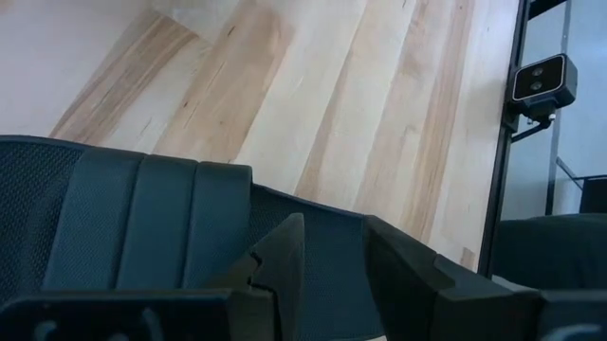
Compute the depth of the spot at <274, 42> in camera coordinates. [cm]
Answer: 21.6 centimeters
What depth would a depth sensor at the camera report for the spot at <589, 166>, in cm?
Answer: 229.9 centimeters
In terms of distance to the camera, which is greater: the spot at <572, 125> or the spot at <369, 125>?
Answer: the spot at <572, 125>
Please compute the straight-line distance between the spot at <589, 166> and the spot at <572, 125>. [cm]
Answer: 33.7 centimeters
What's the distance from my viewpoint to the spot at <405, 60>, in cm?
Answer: 27.3 centimeters
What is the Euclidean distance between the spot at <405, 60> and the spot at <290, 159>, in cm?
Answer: 14.9 centimeters
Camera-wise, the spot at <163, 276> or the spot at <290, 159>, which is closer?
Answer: the spot at <163, 276>
